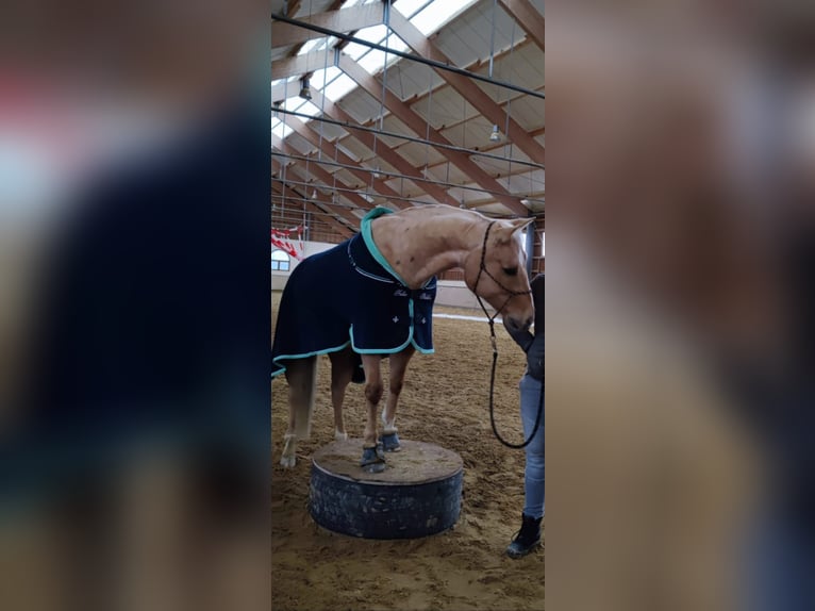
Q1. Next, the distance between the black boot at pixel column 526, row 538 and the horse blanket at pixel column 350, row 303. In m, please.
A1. 1.601 metres.

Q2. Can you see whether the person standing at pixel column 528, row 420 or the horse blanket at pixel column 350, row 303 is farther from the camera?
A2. The horse blanket.

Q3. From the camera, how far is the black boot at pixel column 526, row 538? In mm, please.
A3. 3214 millimetres.

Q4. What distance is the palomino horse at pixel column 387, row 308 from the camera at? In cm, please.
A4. 346.5 centimetres.

